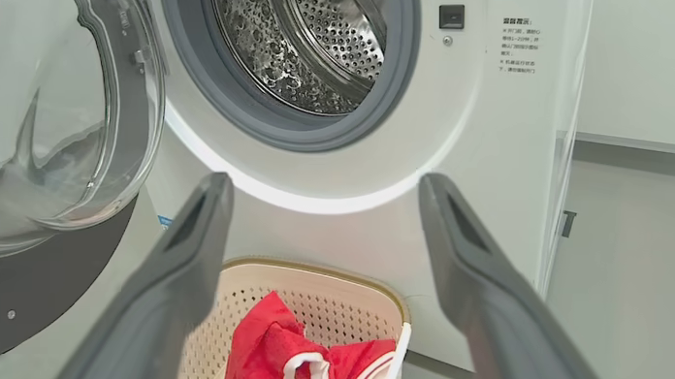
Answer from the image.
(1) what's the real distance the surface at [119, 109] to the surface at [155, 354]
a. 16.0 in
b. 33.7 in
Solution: a
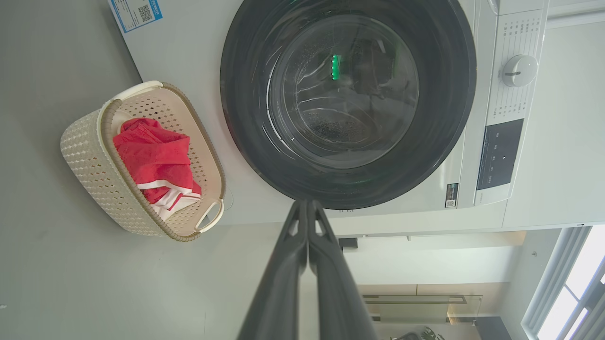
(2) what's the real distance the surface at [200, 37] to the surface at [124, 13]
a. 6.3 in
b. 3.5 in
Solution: a
